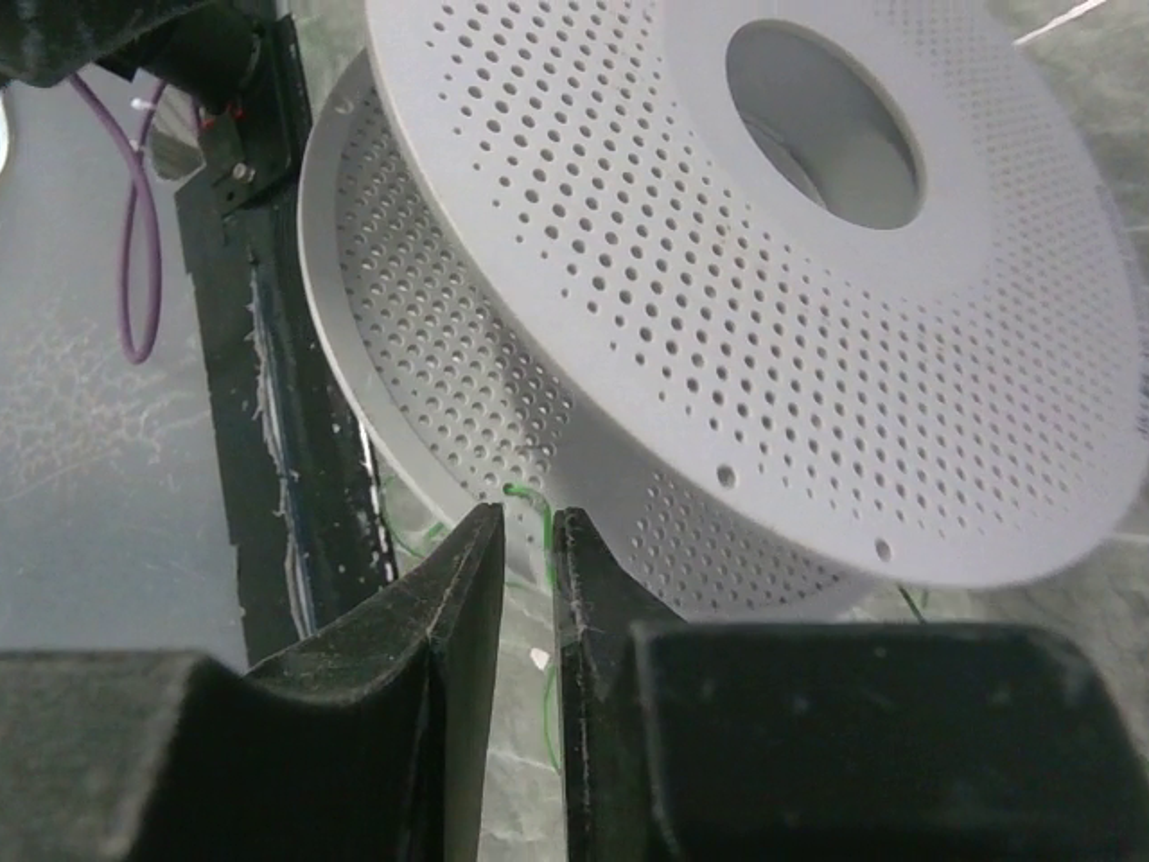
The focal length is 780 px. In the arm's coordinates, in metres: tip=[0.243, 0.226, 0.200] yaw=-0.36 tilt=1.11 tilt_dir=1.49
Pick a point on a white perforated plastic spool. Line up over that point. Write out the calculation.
White perforated plastic spool: pixel (869, 369)
Where the gripper would land: (777, 541)
Gap right in the picture ≈ 0.060 m
Gap up in the picture ≈ 0.027 m
Picture right, in the arm's axes = (cos(yaw), sin(yaw)) = (cos(-0.36), sin(-0.36)) = (0.936, -0.352)
Picture up, in the arm's axes = (-sin(yaw), cos(yaw)) = (0.352, 0.936)
Move = gap right * picture right + gap up * picture up = 0.060 * (0.936, -0.352) + 0.027 * (0.352, 0.936) = (0.066, 0.004) m
Goal = tip + move = (0.243, 0.226) + (0.066, 0.004) = (0.309, 0.230) m
Distance to move = sqrt(0.066^2 + 0.004^2) = 0.066 m
Lined up already (within 0.02 m)? 0.066 >= 0.02, so no
